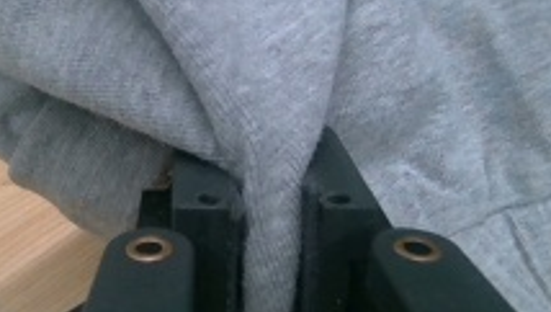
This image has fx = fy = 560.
(1) Where along the depth axis is the point at column 457, row 63, counting from the camera?
a: 17.0cm
b: 53.4cm
c: 24.9cm
d: 36.4cm
Solution: a: 17.0cm
(2) Between the point at column 369, row 3 and the point at column 305, row 287, which is at greater depth?
a: the point at column 305, row 287
b: the point at column 369, row 3
Solution: b: the point at column 369, row 3
(3) Tell me the distance between the camera and the point at column 186, row 248.
a: 7.3cm
b: 15.8cm
Solution: a: 7.3cm
(4) Could you estimate how far the point at column 374, row 215 is from the camera?
a: 17.0cm
b: 35.8cm
c: 8.1cm
Solution: c: 8.1cm
(5) Estimate depth: the point at column 214, row 122.
a: 2.2cm
b: 4.4cm
c: 8.8cm
d: 17.6cm
Solution: c: 8.8cm
